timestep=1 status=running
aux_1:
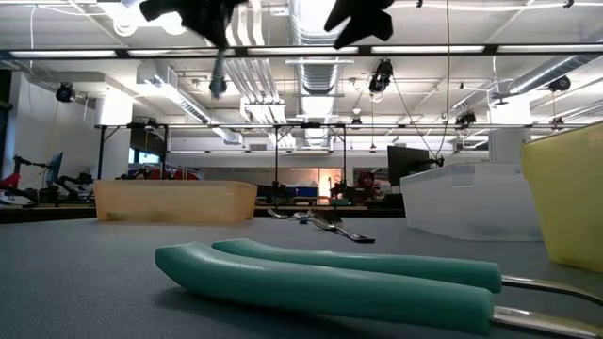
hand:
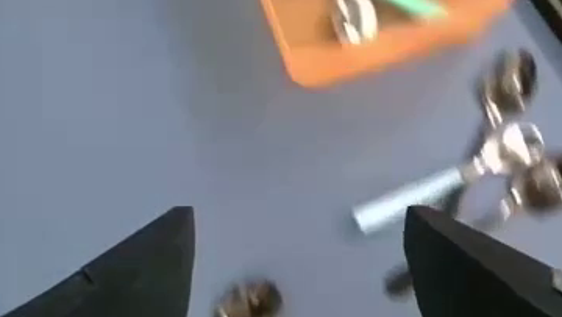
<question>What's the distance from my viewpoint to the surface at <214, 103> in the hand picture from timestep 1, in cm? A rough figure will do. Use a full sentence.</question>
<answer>By my estimate, the surface at <214, 103> in the hand picture from timestep 1 is 43 cm from the camera.</answer>
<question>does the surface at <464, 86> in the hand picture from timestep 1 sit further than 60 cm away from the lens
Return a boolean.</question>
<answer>false</answer>
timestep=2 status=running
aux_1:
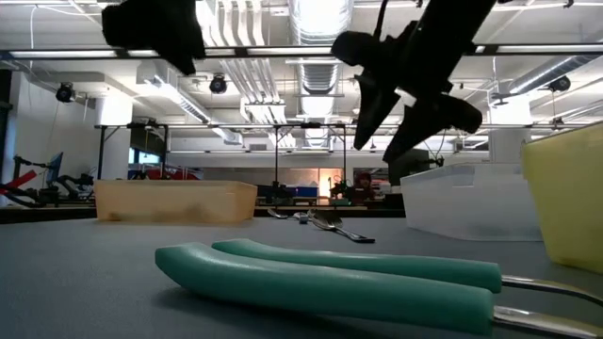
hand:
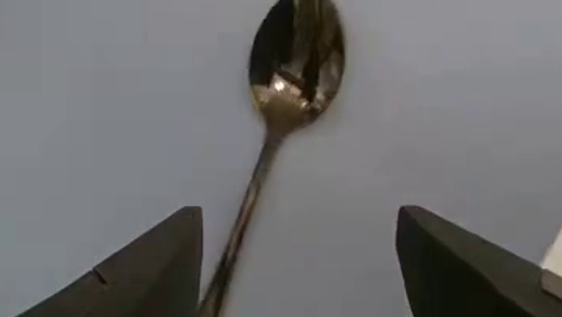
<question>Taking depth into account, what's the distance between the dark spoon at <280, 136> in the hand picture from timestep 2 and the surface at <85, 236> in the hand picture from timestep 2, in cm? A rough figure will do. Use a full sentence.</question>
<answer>The estimated distance from the surface at <85, 236> in the hand picture from timestep 2 to the dark spoon at <280, 136> in the hand picture from timestep 2 is 10 cm.</answer>
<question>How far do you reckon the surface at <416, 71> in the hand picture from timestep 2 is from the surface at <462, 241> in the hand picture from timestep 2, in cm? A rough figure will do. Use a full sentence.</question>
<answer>distance from the surface at <416, 71> in the hand picture from timestep 2 to the surface at <462, 241> in the hand picture from timestep 2 is roughly 12 cm</answer>
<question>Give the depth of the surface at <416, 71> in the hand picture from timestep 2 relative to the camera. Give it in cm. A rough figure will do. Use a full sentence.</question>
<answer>Looking through the camera, the surface at <416, 71> in the hand picture from timestep 2 is about 20 cm away.</answer>
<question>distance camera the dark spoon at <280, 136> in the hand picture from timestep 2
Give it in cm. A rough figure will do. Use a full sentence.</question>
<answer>The dark spoon at <280, 136> in the hand picture from timestep 2 lies at roughly 21 cm from the camera.</answer>
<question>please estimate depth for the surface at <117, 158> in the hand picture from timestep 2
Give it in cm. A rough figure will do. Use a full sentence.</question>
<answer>The photo places the surface at <117, 158> in the hand picture from timestep 2 at a depth of 22 cm.</answer>
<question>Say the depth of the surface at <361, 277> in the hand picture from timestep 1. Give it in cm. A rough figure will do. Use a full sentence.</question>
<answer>The z-distance from the camera to the surface at <361, 277> in the hand picture from timestep 1 is 37 cm.</answer>
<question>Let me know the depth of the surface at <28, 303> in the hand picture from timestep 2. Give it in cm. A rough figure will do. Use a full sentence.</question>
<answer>The camera depth at the surface at <28, 303> in the hand picture from timestep 2 is 22 cm.</answer>
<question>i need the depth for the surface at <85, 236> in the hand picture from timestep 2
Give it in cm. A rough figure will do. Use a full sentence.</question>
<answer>By my estimate, the surface at <85, 236> in the hand picture from timestep 2 is 22 cm from the camera.</answer>
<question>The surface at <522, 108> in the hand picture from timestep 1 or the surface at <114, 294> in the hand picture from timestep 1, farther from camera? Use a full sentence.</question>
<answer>Of the surface at <522, 108> in the hand picture from timestep 1 and the surface at <114, 294> in the hand picture from timestep 1, the more distant from the viewpoint is the surface at <522, 108> in the hand picture from timestep 1.</answer>
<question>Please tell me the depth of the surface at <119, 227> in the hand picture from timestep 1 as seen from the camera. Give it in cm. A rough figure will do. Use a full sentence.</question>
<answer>Along the camera's viewing axis, the surface at <119, 227> in the hand picture from timestep 1 is 39 cm out.</answer>
